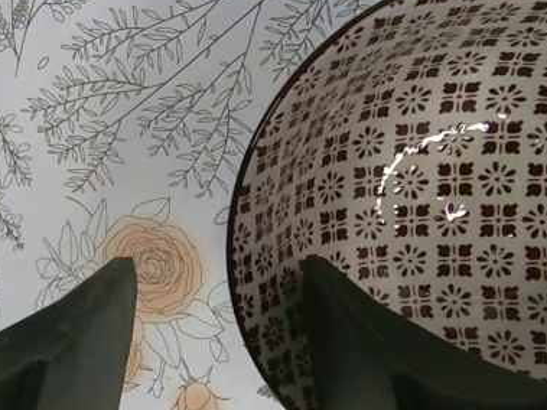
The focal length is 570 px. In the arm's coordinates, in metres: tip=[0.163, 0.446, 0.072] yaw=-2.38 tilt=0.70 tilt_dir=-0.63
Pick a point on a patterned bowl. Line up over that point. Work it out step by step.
Patterned bowl: at (474, 147)
Spot straight below the gripper: (242, 224)
Offset right in the image ≈ 0.068 m
Offset up in the image ≈ 0.031 m
Image right, in the arm's axes = (cos(yaw), sin(yaw)) = (cos(-2.38), sin(-2.38)) = (-0.724, -0.690)
Image up, in the arm's axes = (-sin(yaw), cos(yaw)) = (0.690, -0.724)
Move = offset right × image right + offset up × image up = 0.068 × (-0.724, -0.690) + 0.031 × (0.690, -0.724) = (-0.028, -0.069) m
New position = tip + move = (0.163, 0.446) + (-0.028, -0.069) = (0.135, 0.377) m
Distance to move = √((-0.028)² + (-0.069)²) = 0.074 m
Lined up already (within 0.02 m)? 0.074 ≥ 0.02, so no
